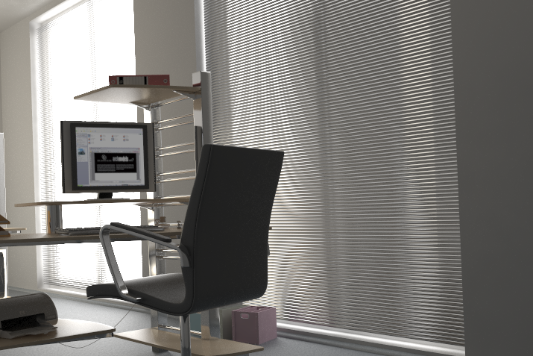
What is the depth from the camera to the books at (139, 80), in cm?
360.9
